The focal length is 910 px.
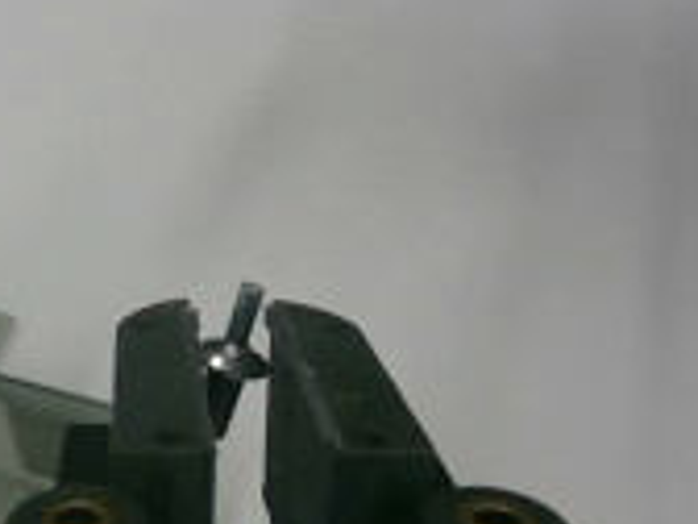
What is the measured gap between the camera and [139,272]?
0.823 ft

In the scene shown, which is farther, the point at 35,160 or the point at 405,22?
the point at 405,22

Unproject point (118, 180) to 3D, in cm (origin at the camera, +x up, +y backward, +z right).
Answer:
(2.5, -27.4, -7.1)

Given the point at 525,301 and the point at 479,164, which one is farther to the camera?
the point at 479,164

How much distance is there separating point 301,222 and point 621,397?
9.7 centimetres

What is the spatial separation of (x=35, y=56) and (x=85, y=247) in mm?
97

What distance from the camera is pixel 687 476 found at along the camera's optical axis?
229 mm

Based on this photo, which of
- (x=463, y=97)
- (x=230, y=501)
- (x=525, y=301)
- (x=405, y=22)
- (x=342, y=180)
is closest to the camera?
(x=230, y=501)

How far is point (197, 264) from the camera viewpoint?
25.5 cm

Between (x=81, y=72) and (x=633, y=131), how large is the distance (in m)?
0.183

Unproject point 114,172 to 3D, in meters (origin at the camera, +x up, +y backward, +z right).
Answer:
(0.028, -0.276, -0.073)

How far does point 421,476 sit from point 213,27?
0.942 ft

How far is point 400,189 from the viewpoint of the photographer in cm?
28.4

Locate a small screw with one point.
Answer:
(238, 338)

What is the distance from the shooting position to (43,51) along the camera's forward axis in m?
0.314

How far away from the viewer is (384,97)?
313 millimetres

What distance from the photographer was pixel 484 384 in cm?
23.9

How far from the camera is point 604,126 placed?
0.313 meters
